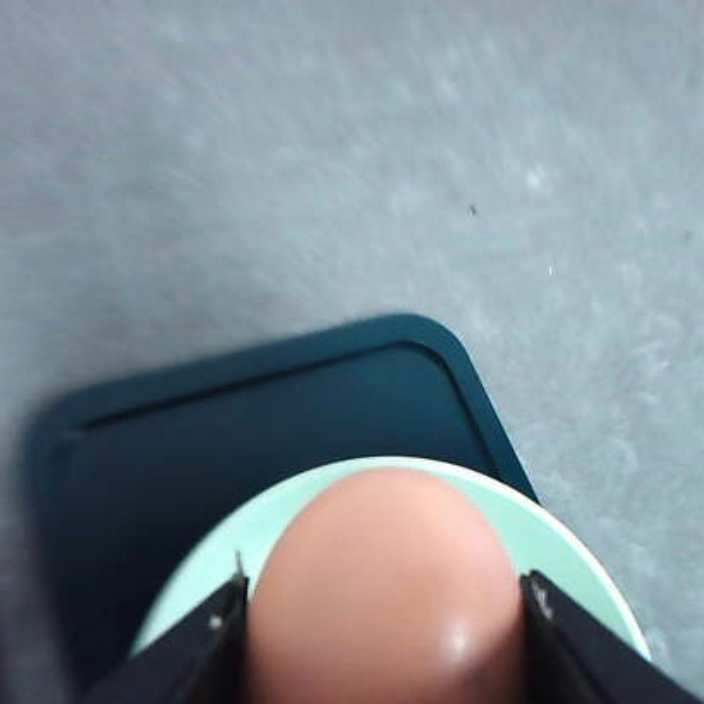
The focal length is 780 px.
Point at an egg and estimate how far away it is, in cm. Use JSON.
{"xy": [387, 661], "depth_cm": 9.8}
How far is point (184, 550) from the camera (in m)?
0.255
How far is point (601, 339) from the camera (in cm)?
34.0
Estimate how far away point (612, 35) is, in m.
0.436
